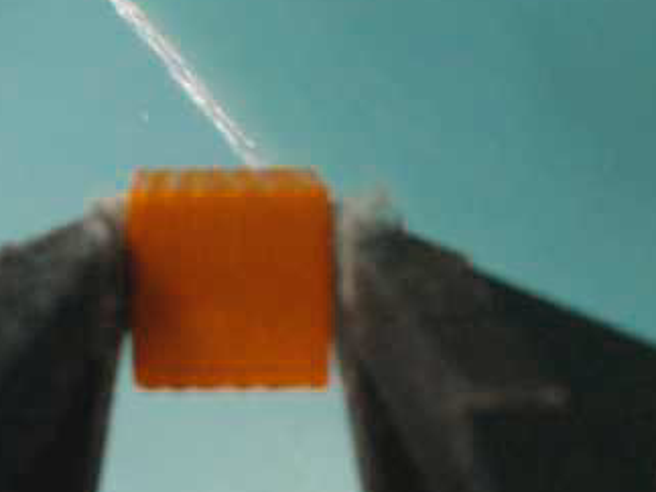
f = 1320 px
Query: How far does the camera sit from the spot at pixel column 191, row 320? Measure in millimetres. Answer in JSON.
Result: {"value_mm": 152}
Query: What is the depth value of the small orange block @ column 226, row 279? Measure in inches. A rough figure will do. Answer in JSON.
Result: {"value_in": 6}
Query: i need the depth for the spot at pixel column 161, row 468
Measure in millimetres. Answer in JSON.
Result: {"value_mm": 353}
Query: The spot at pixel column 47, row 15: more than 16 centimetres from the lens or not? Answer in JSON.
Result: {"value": true}
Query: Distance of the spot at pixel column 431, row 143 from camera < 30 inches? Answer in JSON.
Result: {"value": true}
